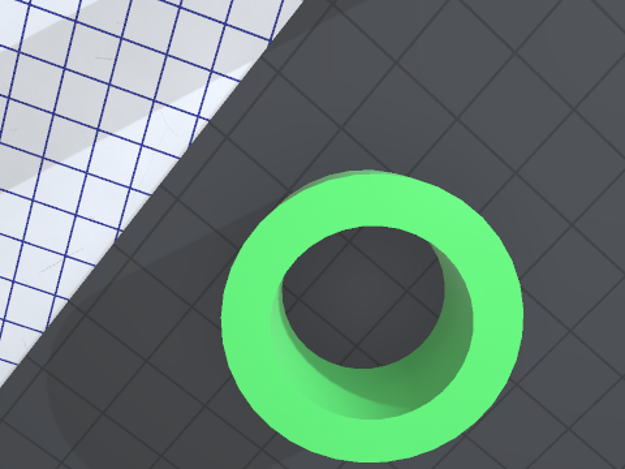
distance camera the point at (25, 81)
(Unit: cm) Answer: 22.8 cm
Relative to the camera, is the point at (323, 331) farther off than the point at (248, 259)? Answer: yep
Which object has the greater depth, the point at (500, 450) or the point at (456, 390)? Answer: the point at (500, 450)
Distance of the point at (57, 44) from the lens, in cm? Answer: 22.5 cm
